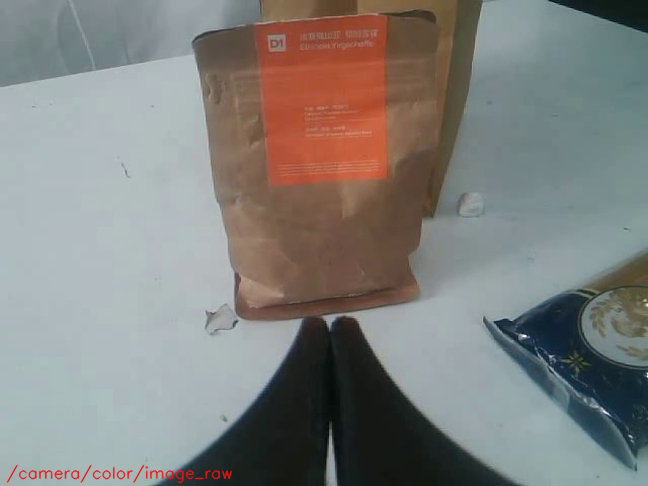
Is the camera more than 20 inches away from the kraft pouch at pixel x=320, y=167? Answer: nope
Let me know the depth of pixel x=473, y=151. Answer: approx. 18.2 inches
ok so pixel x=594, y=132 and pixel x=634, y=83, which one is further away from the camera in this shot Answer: pixel x=634, y=83
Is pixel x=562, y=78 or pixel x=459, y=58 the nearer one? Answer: pixel x=459, y=58
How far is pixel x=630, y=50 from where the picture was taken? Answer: approx. 24.7 inches
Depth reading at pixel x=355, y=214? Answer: approx. 10.8 inches
